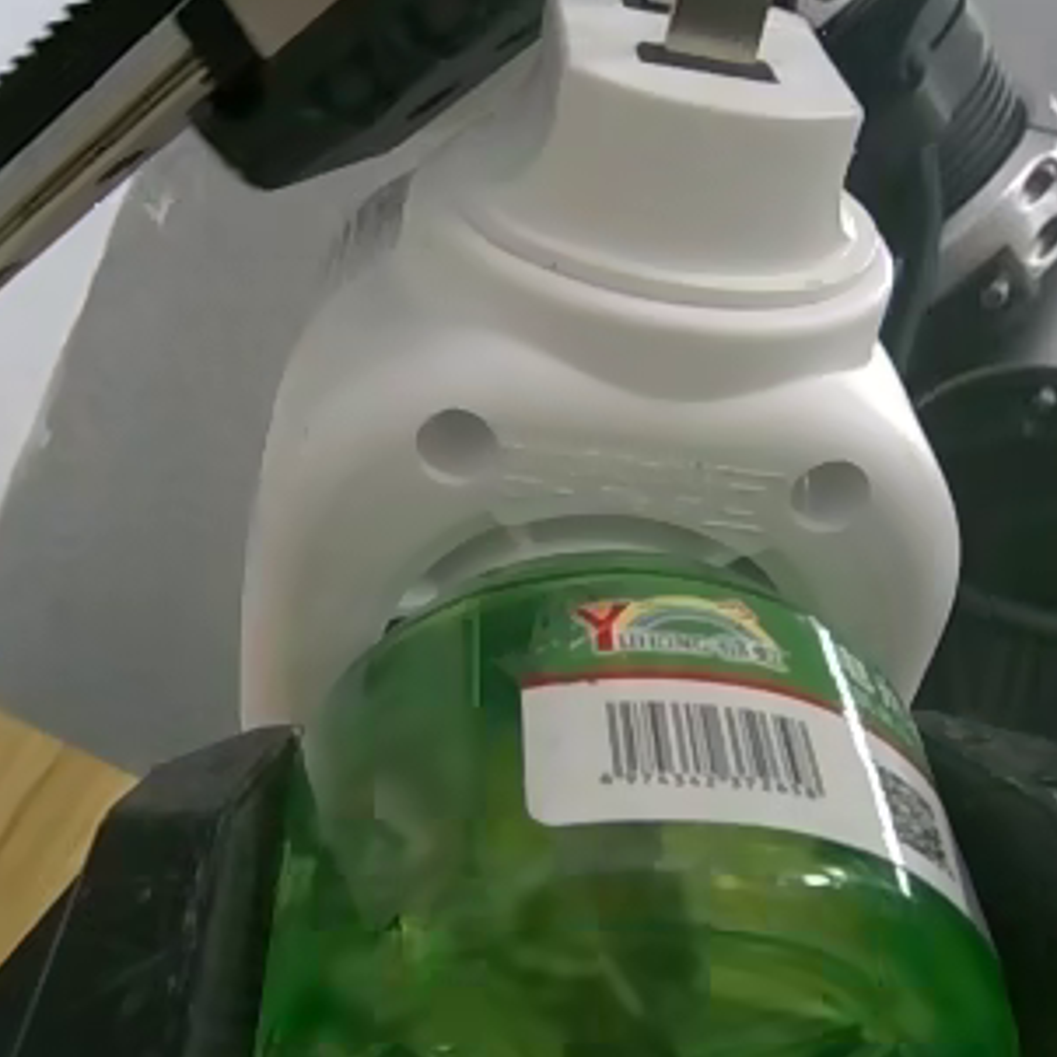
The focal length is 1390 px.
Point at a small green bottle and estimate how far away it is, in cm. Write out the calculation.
Pixel: (638, 1002)
Edge pixels: (274, 927), (981, 927)
Size in pixels = 981 - 274 = 707 px
Real size ≈ 3.8 cm
Distance from the camera = focal length · real size / size in pixels = 1390 · 3.8 / 707 = 7.5 cm
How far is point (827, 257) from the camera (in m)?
0.093
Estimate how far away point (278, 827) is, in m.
0.083
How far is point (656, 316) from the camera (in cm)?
8.8
